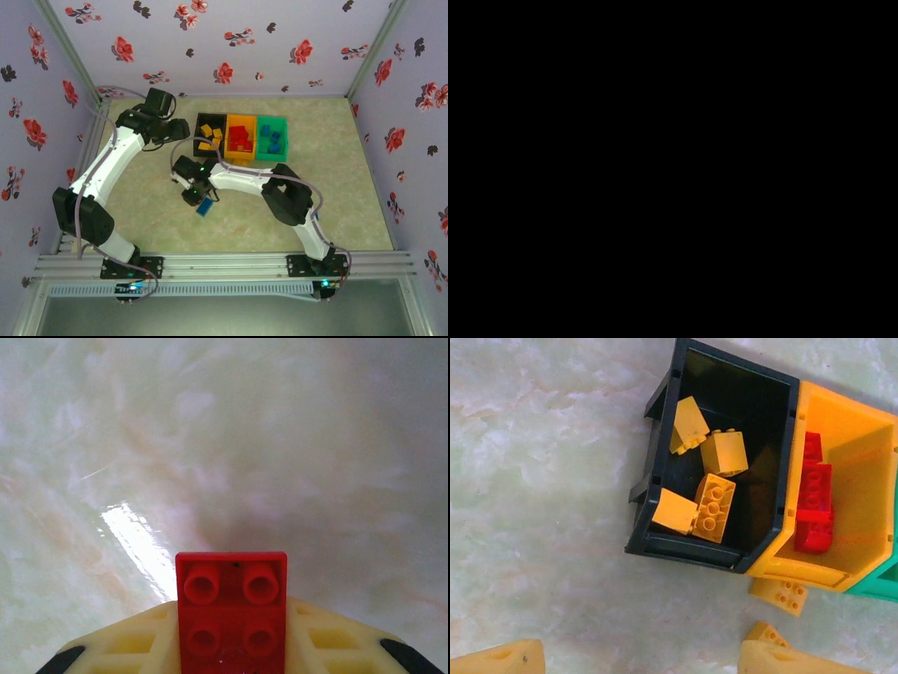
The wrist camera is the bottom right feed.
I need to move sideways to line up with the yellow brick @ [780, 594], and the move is 0.14 metres right.
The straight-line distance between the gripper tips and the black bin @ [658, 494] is 0.16 metres.
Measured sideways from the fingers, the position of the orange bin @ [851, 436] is 0.23 metres right.
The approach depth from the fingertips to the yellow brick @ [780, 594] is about 0.19 metres.
